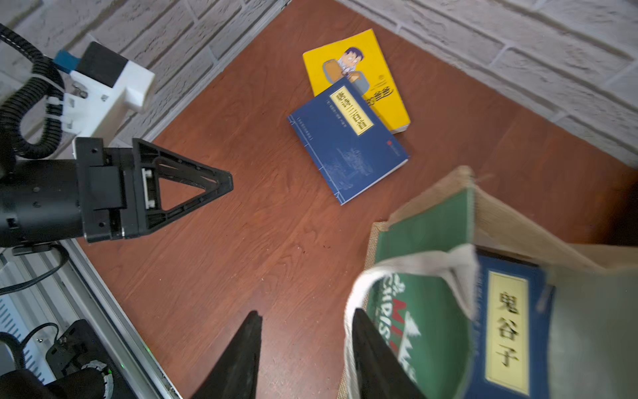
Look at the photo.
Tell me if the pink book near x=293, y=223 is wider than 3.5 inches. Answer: This image doesn't seem to have a pink book in it.
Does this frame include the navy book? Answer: Yes
